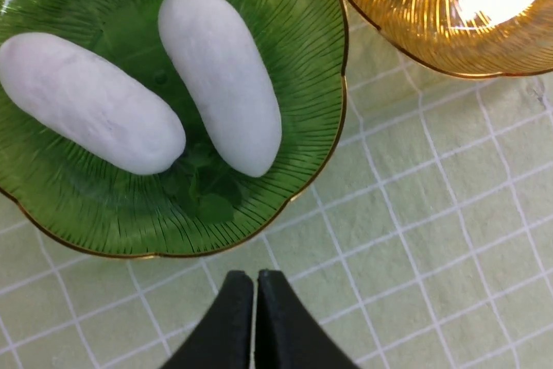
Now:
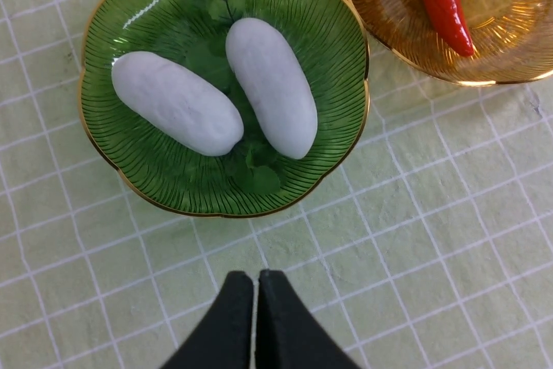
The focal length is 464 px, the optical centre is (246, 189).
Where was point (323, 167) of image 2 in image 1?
[288, 185]
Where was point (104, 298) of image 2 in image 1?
[18, 348]
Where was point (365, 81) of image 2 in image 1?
[342, 72]
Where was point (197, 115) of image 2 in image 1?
[120, 131]
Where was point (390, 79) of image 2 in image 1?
[371, 61]
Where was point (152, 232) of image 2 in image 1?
[74, 267]
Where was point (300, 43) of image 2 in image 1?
[258, 13]
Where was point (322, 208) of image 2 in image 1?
[284, 227]
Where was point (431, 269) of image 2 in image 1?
[407, 291]
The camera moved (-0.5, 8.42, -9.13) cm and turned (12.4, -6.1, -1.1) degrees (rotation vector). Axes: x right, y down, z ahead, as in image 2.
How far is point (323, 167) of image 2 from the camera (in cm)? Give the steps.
In image 1: (288, 185)
Lens distortion: small
Corrected for the turn = (288, 185) rotated by (-12.4, 6.1, 1.1) degrees = (339, 289)
Disparity in y = 289 - 167 = 122 px
Pixels from centre = 289 - 189 = 100 px
Depth = (focal length * move down - pixels from centre * move ahead) / disparity = (464 * 8.42 - 100 * (-9.13)) / 122 = (3906.88 - (-913)) / 122 = 4819.88 / 122 = 39.5 cm
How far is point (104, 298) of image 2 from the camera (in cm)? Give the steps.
In image 1: (18, 348)
Lens distortion: small
Corrected for the turn = (18, 348) rotated by (-12.4, 6.1, 1.1) degrees = (53, 456)
Disparity in y = 456 - 298 = 158 px
Pixels from centre = 456 - 189 = 267 px
Depth = (focal length * move down - pixels from centre * move ahead) / disparity = (464 * 8.42 - 267 * (-9.13)) / 158 = (3906.88 - (-2437.71)) / 158 = 6344.59 / 158 = 40.2 cm
